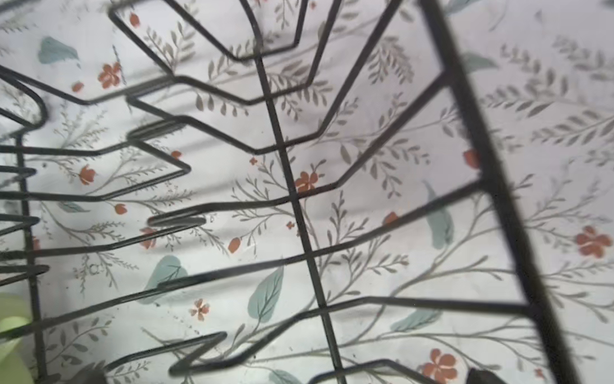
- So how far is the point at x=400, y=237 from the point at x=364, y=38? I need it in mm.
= 104
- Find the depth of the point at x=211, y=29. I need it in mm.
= 223
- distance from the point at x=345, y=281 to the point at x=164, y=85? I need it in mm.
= 152
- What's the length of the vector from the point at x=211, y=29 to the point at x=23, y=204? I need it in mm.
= 156
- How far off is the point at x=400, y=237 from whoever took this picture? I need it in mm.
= 196
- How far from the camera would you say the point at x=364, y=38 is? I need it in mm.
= 210
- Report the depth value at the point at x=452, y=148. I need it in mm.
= 198
